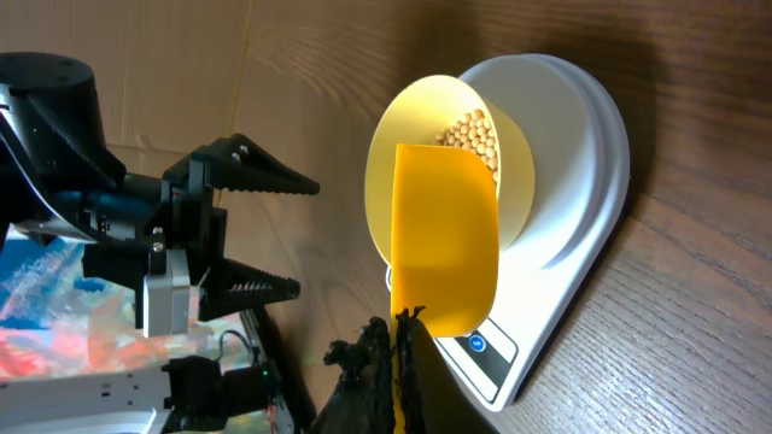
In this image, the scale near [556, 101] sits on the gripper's right.
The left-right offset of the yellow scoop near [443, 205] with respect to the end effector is 18 mm right.
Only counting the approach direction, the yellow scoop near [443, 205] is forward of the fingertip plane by 35 mm.
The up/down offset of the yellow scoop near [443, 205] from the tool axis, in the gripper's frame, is 25 mm up.
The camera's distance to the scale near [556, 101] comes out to 209 mm.
